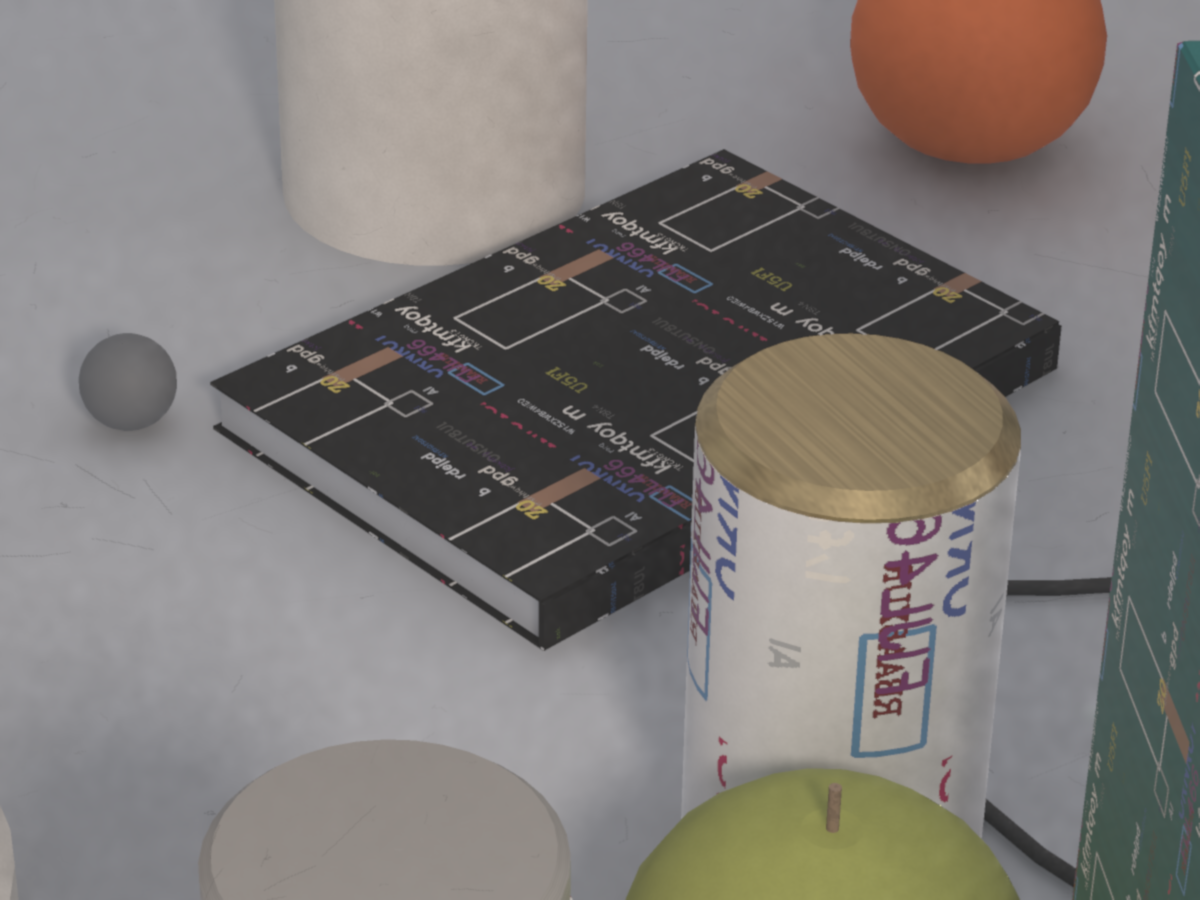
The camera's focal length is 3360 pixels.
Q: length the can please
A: About 3.6 inches.
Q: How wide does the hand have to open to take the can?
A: About 2.5 inches.
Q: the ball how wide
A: About 1.0 inches.
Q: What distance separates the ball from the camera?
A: About 34.3 inches.
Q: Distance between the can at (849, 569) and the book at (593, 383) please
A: About 9.1 inches.
